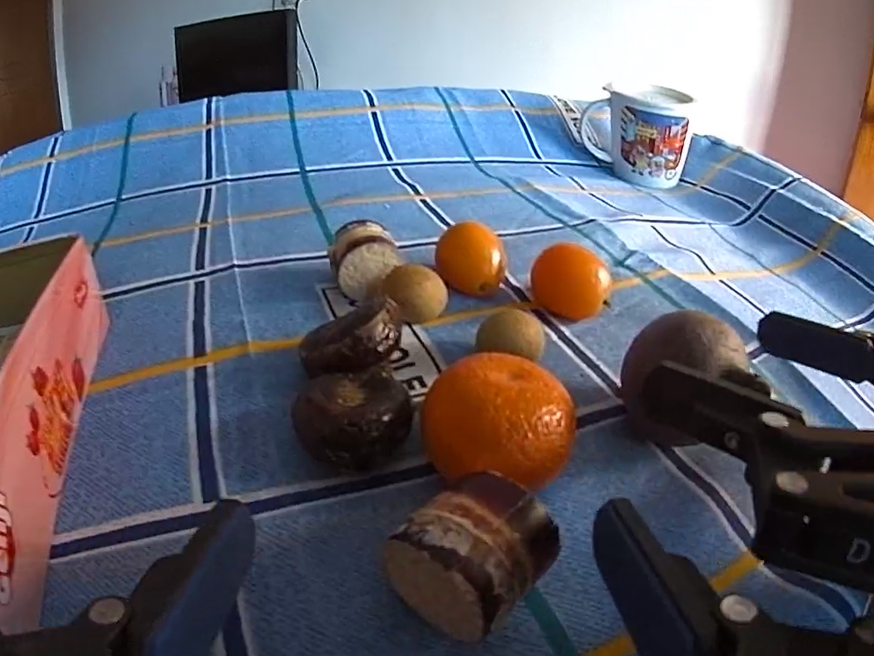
To push the dark brown fruit located at [351, 418] toward the printed mug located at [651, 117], which side of the dark brown fruit located at [351, 418] does my hand go on, left or right, from the camera's view? left
Which way should a virtual pan shift the view, right or left, so that the printed mug drifts toward the centre? right
Trading the positions of the dark round fruit located at [697, 339] and the dark brown fruit located at [351, 418], which of them, the dark brown fruit located at [351, 418] or the dark round fruit located at [697, 339], moves to the right? the dark brown fruit
